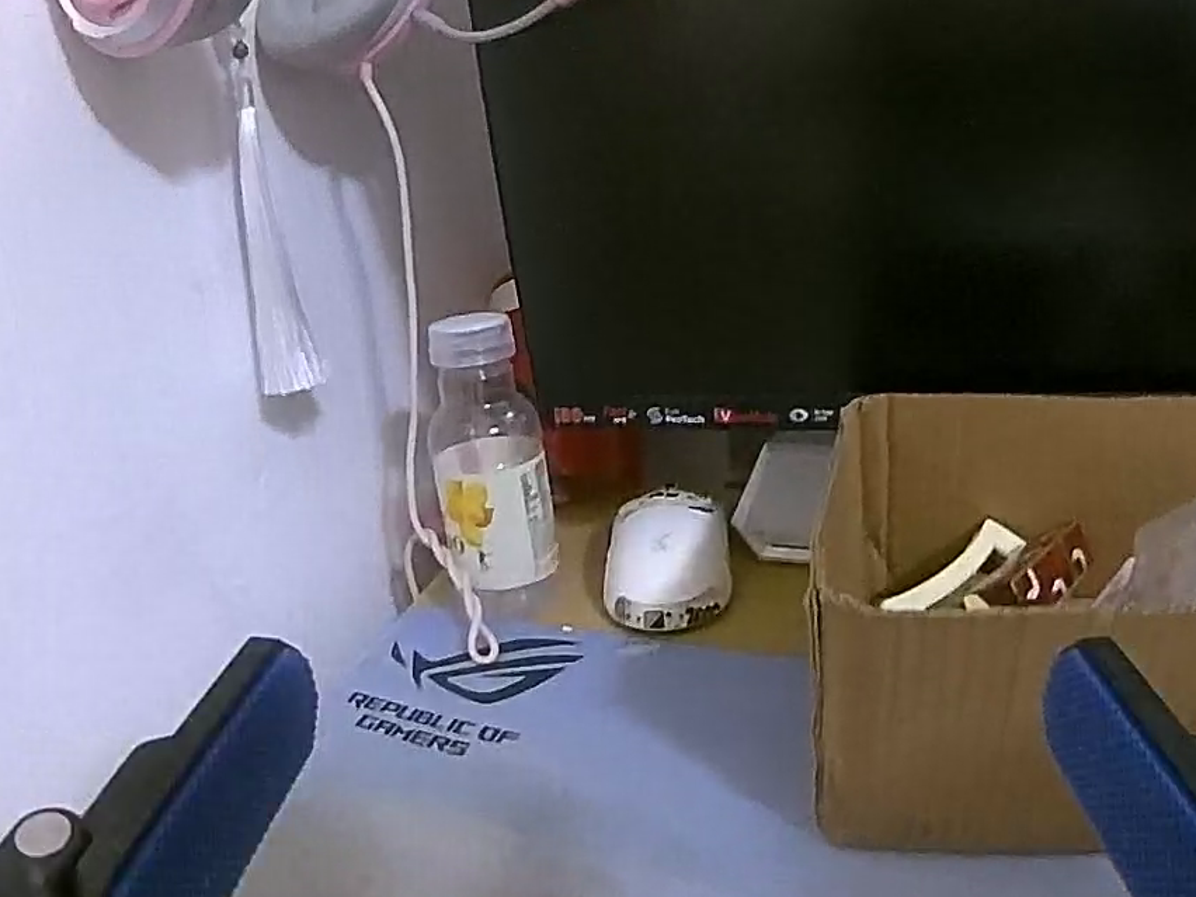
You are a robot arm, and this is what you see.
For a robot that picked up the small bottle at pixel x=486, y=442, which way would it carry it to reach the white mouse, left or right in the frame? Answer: right
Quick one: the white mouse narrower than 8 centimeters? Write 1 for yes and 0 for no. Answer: 1
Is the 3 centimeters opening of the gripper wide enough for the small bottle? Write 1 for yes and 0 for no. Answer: 0
